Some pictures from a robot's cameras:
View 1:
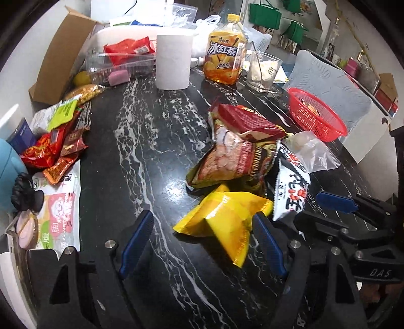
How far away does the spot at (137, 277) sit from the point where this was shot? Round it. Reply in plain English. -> Around 11 centimetres.
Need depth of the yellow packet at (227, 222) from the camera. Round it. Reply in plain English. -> It's about 11 centimetres away.
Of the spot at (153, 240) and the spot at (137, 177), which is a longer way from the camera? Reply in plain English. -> The spot at (137, 177) is further.
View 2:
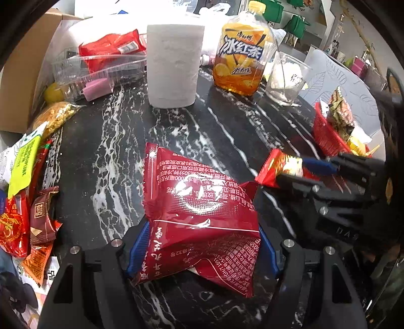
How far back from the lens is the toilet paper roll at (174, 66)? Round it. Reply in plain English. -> Estimated at 16 centimetres.
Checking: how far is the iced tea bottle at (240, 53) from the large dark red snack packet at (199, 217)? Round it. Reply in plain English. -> Around 27 centimetres, point to point.
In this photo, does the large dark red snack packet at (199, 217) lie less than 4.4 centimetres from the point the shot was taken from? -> No.
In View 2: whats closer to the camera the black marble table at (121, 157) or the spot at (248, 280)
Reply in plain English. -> the spot at (248, 280)
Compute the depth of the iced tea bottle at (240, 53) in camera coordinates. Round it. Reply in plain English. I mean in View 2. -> I'd estimate 20 centimetres.
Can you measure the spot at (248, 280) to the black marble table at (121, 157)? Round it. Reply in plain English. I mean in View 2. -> Around 17 centimetres.
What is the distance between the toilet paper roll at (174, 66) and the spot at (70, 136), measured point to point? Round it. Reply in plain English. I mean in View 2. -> Around 18 centimetres.
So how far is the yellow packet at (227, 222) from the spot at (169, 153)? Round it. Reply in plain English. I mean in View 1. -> About 12 centimetres.
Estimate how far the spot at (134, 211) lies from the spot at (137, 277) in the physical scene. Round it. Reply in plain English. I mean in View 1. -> 7 centimetres
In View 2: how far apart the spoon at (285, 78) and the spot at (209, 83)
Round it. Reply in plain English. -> Approximately 16 centimetres.
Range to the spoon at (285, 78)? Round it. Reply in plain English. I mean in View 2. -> I'd estimate 24 centimetres.
